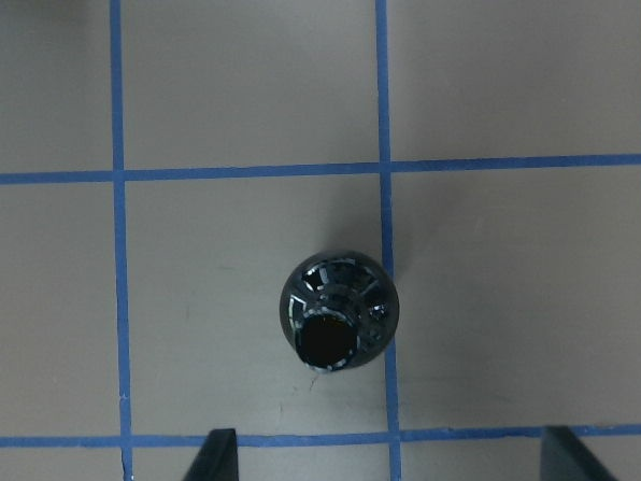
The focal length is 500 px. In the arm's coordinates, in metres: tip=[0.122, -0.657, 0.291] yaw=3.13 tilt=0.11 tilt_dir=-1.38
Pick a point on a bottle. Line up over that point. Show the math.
Bottle: pixel (330, 285)
Where the gripper would land: (373, 357)
Gap right in the picture ~ -0.025 m
Gap up in the picture ~ 0.044 m
Picture right, in the arm's axes = (cos(yaw), sin(yaw)) = (cos(3.13), sin(3.13)) = (-1.000, 0.012)
Picture up, in the arm's axes = (-sin(yaw), cos(yaw)) = (-0.012, -1.000)
Move = gap right * picture right + gap up * picture up = -0.025 * (-1.000, 0.012) + 0.044 * (-0.012, -1.000) = (0.024, -0.044) m
Goal = tip + move = (0.122, -0.657) + (0.024, -0.044) = (0.146, -0.701) m
Distance to move = sqrt(0.024**2 + (-0.044)**2) = 0.050 m
Lined up before moving (within 0.02 m)? 0.050 >= 0.02, so no
